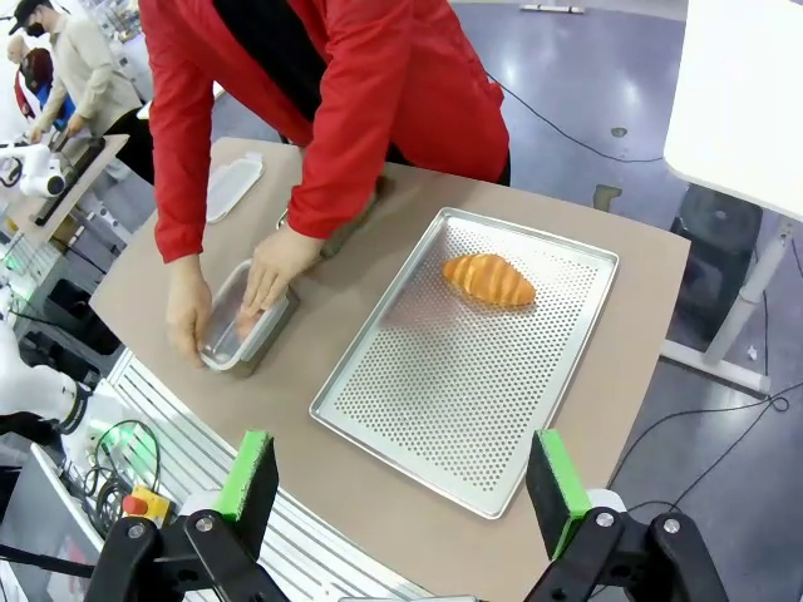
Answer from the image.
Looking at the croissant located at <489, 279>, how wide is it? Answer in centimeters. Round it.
~7 centimeters.
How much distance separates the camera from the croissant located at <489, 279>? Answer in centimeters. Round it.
~62 centimeters.
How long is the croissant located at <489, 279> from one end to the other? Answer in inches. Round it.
~5 inches.
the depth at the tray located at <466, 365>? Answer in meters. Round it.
~0.61 meters.
